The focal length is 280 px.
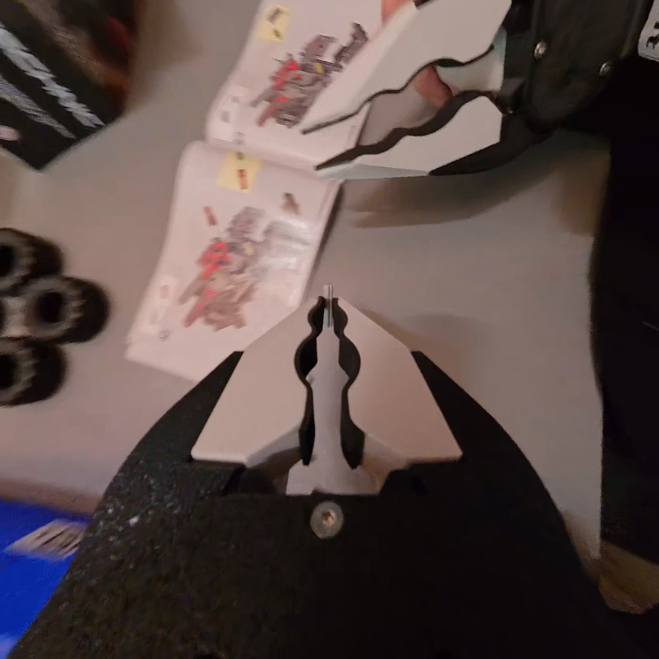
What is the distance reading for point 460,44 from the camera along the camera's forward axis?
123 mm

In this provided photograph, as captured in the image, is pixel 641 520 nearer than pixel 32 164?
Yes

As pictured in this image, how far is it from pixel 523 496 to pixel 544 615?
2.1cm

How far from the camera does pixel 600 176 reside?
232 mm

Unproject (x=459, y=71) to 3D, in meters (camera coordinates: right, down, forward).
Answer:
(0.072, -0.143, 0.153)

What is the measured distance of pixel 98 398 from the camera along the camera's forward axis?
0.231 meters

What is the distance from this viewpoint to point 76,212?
24.8cm

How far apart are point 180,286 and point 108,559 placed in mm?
222

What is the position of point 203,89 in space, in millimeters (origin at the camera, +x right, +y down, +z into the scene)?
(-116, -221, 254)

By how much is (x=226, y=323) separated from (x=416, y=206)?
0.190m

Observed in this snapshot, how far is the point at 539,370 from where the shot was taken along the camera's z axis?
0.724 ft

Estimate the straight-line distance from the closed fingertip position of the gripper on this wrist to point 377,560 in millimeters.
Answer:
120

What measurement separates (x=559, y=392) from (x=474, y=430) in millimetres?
209

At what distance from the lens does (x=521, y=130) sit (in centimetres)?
15.1

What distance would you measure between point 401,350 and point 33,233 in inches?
13.37

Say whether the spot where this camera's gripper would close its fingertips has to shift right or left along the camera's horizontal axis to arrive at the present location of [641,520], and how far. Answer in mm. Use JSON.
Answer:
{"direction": "right", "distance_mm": 241}

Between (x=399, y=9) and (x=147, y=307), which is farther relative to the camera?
(x=147, y=307)

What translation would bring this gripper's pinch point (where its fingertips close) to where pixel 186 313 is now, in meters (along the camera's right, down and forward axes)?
(-0.121, 0.001, 0.081)

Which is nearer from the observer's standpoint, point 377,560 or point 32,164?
point 377,560

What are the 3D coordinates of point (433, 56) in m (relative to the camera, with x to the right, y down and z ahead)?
(0.046, -0.122, 0.123)

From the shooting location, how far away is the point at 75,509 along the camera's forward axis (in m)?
0.223

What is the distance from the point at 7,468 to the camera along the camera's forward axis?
0.748 ft

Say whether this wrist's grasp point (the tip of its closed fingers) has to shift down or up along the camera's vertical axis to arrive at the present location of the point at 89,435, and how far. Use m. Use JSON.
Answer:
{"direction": "down", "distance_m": 0.102}

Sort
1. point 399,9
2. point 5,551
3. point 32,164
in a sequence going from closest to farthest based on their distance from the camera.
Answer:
point 399,9
point 5,551
point 32,164

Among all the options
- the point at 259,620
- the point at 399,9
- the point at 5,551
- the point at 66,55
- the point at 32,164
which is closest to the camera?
the point at 259,620

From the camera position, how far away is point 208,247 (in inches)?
9.23

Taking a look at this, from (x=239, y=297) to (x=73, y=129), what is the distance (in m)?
0.209
